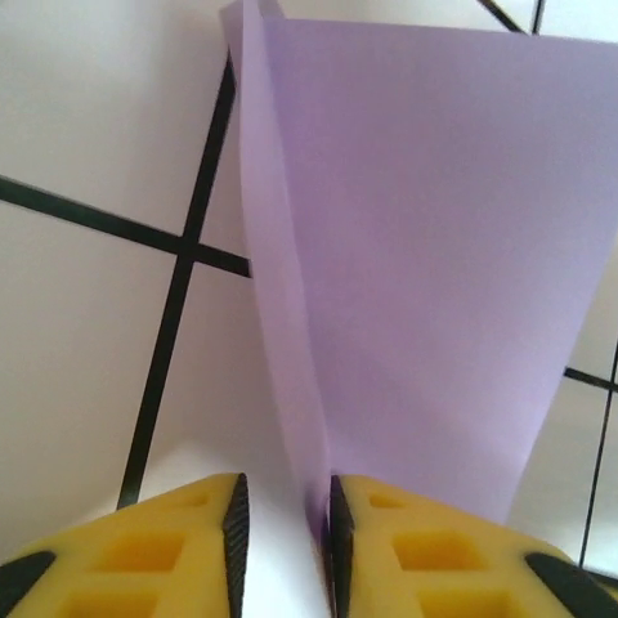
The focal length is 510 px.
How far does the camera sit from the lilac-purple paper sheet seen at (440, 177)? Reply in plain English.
Estimated at 142 mm.
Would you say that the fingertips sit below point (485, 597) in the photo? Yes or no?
No.
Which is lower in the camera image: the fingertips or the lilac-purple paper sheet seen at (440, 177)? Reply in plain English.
The fingertips are lower in the camera image.
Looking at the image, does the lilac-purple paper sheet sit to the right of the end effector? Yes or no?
yes
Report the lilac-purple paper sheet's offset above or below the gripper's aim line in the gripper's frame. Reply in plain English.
You need 43 mm up.
